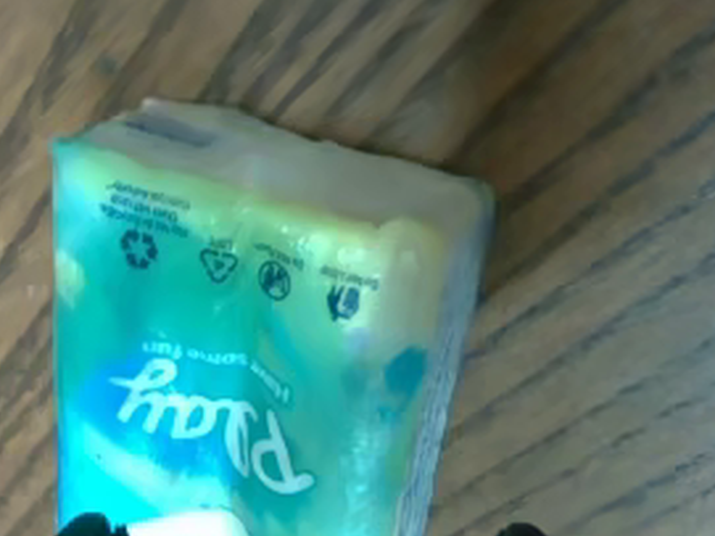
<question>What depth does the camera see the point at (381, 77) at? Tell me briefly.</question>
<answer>From the lens, the point at (381, 77) is about 11.2 cm away.</answer>
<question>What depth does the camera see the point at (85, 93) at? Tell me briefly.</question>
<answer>From the lens, the point at (85, 93) is about 12.5 cm away.</answer>
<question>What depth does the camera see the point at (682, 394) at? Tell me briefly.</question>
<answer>From the lens, the point at (682, 394) is about 11.8 cm away.</answer>
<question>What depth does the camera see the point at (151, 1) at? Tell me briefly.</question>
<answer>From the lens, the point at (151, 1) is about 11.6 cm away.</answer>
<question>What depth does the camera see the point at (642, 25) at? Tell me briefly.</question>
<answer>From the lens, the point at (642, 25) is about 10.0 cm away.</answer>
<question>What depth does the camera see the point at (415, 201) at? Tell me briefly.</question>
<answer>From the lens, the point at (415, 201) is about 10.2 cm away.</answer>
